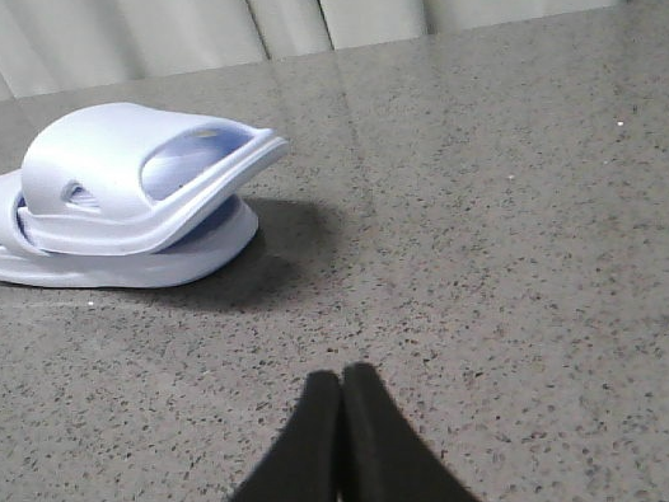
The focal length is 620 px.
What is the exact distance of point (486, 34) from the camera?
1.760 feet

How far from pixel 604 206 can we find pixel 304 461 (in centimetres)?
26.8

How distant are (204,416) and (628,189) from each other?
0.758 ft

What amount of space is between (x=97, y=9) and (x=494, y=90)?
0.47 m

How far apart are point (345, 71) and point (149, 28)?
0.863 feet

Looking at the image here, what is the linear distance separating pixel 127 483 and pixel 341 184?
0.711 feet

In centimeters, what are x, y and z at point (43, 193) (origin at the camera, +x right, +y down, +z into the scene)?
(-14.9, -2.9, 32.4)

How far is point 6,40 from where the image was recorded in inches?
29.44

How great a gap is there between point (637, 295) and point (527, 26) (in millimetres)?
345

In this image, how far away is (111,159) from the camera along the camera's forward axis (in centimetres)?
29.5

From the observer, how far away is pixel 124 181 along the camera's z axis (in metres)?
0.28

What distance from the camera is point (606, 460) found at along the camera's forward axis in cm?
20.3

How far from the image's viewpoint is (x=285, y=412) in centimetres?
25.7

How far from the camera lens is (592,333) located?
0.24 meters

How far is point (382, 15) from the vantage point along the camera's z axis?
0.58 metres

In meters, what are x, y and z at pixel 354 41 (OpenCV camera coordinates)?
(0.019, -0.206, 0.609)

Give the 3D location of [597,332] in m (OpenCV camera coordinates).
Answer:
(0.103, 0.032, 0.245)

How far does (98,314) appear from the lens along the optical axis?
35.4 centimetres

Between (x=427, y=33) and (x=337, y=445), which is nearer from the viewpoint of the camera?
(x=337, y=445)

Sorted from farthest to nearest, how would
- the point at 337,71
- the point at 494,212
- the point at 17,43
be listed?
the point at 17,43, the point at 337,71, the point at 494,212

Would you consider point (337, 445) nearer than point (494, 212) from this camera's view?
Yes

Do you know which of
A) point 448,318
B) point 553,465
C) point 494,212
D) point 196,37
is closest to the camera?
point 553,465
